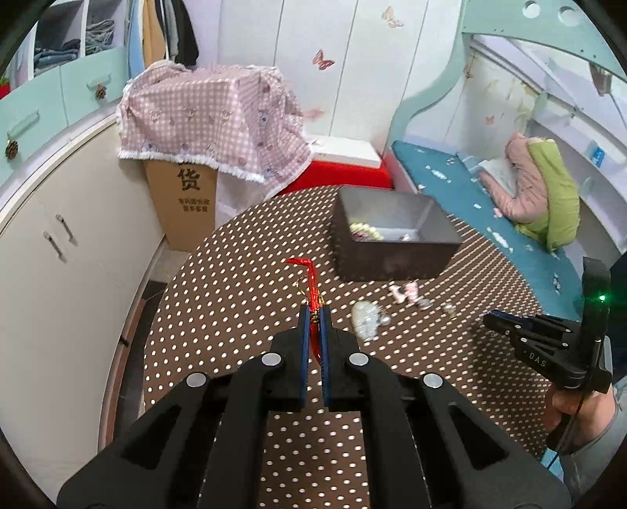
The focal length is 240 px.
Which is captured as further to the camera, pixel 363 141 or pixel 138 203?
pixel 363 141

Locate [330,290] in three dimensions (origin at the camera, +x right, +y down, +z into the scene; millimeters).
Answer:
(19, 41, 263)

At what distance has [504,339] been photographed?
0.759 feet

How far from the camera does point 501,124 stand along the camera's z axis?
45.80 inches

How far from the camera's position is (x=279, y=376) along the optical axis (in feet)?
0.22

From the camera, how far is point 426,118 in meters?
1.25

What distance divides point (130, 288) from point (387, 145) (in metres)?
1.66

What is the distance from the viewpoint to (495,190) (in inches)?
41.82

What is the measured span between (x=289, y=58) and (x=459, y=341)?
1.47m

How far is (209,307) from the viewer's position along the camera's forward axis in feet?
0.74

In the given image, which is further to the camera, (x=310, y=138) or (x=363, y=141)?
(x=363, y=141)

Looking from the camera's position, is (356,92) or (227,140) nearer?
(227,140)

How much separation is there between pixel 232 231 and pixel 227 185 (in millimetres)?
602

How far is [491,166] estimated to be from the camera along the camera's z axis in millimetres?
1089

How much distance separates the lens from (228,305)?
0.23 meters

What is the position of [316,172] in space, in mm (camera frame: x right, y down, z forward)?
(15, -426, 1222)

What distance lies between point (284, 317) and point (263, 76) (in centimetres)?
105.5
